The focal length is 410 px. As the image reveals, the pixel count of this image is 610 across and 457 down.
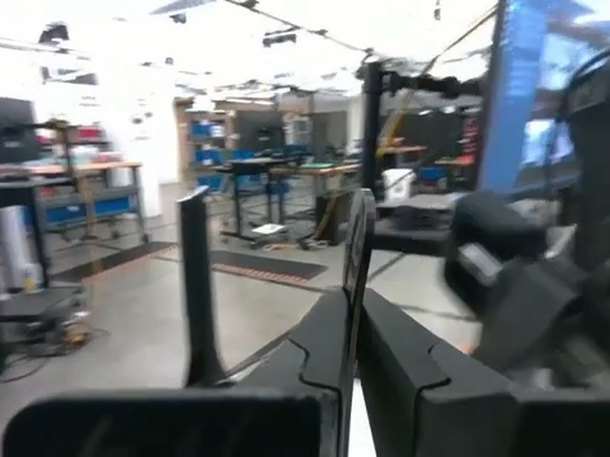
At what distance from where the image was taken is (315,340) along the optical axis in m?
0.073

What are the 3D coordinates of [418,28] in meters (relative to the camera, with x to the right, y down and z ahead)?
(1.360, -2.390, 4.887)

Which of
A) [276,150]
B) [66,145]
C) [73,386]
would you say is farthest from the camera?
[276,150]

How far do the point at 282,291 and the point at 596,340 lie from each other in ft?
10.896

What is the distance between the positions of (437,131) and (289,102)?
200.8cm

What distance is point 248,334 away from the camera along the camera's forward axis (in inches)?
105.54

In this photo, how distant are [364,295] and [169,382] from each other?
233.4 centimetres

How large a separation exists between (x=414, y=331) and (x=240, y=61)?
19.383 ft

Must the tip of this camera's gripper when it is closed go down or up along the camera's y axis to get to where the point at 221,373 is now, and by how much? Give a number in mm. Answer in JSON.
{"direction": "down", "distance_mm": 686}

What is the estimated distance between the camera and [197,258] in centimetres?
183.9

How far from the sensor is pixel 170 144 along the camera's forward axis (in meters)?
5.780

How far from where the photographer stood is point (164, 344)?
8.452 feet

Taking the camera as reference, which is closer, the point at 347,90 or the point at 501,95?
the point at 501,95

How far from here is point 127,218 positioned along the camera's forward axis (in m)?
5.170

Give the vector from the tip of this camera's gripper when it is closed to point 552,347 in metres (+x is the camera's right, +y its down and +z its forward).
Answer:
(0.088, 0.028, 0.054)

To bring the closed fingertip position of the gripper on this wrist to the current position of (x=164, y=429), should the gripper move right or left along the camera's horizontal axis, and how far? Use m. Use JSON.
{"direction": "left", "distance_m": 0.024}

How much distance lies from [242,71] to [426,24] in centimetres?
239.3

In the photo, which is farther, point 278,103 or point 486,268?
point 278,103

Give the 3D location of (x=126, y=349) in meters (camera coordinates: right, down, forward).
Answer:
(-1.096, 0.746, 2.537)

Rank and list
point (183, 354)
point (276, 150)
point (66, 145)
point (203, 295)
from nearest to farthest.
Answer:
point (203, 295), point (183, 354), point (66, 145), point (276, 150)

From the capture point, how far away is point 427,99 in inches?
42.08

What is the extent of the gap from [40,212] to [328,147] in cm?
337.6

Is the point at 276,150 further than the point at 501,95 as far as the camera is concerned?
Yes

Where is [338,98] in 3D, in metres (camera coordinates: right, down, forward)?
(0.439, -1.684, 5.336)

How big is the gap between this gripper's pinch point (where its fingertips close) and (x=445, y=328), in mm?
2691

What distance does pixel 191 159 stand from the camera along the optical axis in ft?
18.949

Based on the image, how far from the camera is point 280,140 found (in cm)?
473.8
